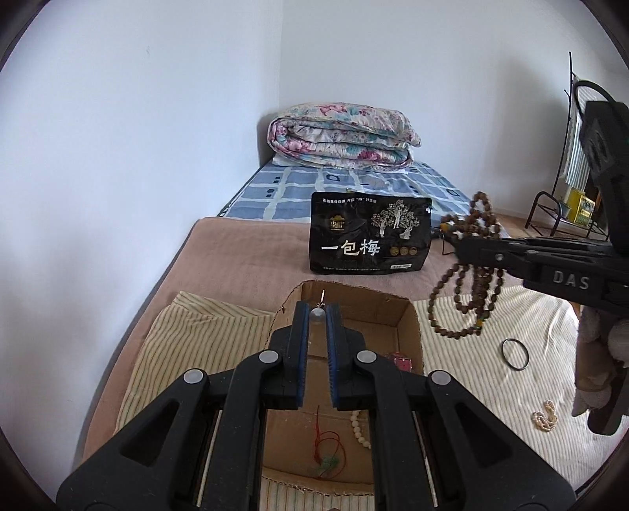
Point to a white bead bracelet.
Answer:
(358, 429)

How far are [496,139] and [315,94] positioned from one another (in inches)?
56.30

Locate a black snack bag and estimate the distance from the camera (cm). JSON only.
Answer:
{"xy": [369, 235], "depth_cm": 44.1}

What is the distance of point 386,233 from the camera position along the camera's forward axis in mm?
442

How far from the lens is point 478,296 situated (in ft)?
0.480

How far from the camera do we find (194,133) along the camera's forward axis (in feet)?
1.584

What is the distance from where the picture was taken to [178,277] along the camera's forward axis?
409 millimetres

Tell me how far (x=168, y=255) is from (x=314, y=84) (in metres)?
1.392

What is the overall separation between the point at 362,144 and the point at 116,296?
112.9cm

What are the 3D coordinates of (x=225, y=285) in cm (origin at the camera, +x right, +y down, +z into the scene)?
(-15.9, 6.8, 40.6)

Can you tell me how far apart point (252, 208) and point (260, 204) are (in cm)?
3.5

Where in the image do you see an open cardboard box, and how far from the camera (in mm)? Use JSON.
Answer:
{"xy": [409, 326], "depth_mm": 303}

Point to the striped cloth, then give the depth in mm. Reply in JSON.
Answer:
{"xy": [471, 373], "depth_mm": 267}

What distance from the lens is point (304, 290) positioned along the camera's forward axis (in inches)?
13.60

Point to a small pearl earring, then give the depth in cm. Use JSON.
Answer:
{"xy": [317, 312], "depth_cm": 11.9}

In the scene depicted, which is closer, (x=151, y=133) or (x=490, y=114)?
(x=151, y=133)

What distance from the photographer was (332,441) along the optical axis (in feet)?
0.659

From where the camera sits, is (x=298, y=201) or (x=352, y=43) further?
(x=352, y=43)

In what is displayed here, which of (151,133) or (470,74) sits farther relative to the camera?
(470,74)

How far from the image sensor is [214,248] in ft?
1.632

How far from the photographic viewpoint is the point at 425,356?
301 millimetres

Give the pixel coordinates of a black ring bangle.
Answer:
[515, 353]

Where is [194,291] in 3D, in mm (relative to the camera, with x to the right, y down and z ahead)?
(-212, 78, 384)
